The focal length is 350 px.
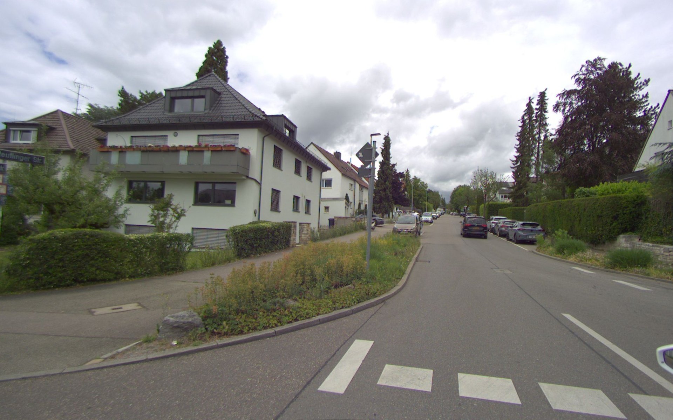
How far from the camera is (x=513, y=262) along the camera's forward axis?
12.2 m

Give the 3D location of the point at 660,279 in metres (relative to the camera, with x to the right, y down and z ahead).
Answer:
(9.18, 1.83, 9.87)

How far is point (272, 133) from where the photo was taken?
73.7 ft

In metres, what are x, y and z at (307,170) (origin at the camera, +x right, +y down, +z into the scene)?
(-2.76, -3.61, 30.50)

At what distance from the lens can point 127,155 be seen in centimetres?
2026

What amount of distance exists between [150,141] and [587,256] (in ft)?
72.9

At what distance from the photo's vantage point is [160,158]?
65.1 ft

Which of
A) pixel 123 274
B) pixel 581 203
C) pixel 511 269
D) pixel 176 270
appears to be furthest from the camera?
pixel 581 203

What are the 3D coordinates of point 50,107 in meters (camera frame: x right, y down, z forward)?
(-25.06, -8.77, 29.95)

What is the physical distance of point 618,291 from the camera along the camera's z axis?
25.6 feet

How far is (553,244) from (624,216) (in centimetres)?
415

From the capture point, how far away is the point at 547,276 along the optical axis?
9.39 m

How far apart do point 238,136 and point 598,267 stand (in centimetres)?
1814

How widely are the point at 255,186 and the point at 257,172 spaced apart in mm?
840

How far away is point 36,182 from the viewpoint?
1028 centimetres

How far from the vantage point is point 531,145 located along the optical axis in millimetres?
46979

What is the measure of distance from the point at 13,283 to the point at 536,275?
12.8 metres

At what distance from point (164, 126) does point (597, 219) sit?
83.1ft

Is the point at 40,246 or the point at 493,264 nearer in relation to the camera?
the point at 40,246

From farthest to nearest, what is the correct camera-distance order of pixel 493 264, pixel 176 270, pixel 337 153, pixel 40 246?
pixel 337 153, pixel 493 264, pixel 176 270, pixel 40 246

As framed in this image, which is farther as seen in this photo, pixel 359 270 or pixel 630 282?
pixel 630 282

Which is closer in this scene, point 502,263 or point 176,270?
point 176,270

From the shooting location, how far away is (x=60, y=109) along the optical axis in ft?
99.4
